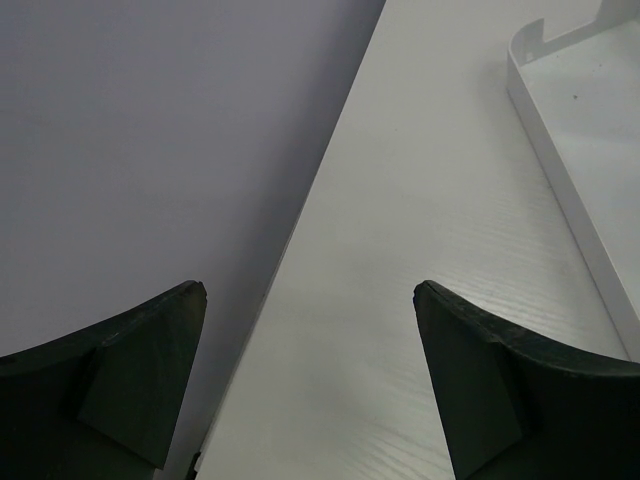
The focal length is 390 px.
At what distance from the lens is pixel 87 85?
180 mm

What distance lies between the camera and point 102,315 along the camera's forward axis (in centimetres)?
21.9

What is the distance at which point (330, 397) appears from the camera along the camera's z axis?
0.245 m

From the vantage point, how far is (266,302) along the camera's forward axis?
0.281 meters

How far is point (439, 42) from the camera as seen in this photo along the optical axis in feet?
0.928

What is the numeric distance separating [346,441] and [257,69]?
0.814ft

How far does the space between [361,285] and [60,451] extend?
19.9 centimetres

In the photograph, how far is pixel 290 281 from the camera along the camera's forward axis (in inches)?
10.92

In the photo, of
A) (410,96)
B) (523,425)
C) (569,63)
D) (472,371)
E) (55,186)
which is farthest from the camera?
(410,96)

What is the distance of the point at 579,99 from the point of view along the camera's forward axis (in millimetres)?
231

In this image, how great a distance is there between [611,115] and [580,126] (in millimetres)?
16

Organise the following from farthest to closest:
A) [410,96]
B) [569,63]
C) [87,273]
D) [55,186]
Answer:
[410,96] > [569,63] > [87,273] > [55,186]

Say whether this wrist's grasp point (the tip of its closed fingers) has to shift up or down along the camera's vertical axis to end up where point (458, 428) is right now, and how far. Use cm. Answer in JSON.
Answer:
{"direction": "down", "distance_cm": 3.4}

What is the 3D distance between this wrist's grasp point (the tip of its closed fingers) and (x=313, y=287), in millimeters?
121

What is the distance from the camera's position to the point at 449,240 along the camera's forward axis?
242mm

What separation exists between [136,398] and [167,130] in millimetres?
167

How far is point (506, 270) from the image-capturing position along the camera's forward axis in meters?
0.224

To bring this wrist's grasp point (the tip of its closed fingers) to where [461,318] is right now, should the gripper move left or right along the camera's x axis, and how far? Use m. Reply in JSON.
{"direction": "right", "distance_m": 0.042}

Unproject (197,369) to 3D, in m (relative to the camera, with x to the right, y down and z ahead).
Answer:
(-0.095, 0.094, 0.294)

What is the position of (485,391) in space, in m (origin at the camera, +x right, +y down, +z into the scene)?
(0.037, 0.033, 0.088)

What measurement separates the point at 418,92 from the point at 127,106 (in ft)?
0.625

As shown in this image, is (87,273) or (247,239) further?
(247,239)

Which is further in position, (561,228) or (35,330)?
(561,228)

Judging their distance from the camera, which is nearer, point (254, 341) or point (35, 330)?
point (35, 330)

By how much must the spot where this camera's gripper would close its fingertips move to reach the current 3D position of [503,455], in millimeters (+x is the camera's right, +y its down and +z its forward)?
(43, 27, -70)

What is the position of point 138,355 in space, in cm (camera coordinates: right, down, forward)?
(-4.7, 2.8, 10.0)

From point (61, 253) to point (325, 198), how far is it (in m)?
0.165
